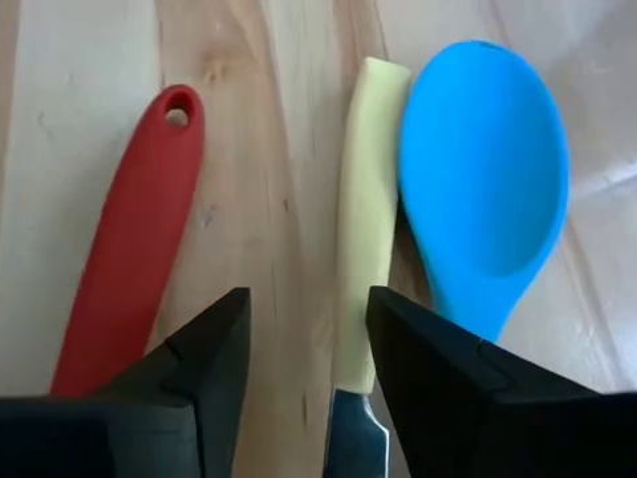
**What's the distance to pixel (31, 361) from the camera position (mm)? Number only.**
108

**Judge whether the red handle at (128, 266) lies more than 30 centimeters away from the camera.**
no

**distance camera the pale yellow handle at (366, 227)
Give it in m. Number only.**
0.13

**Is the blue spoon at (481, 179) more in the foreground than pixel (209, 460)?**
no

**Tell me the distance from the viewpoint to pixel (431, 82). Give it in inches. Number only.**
6

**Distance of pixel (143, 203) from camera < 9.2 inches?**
yes

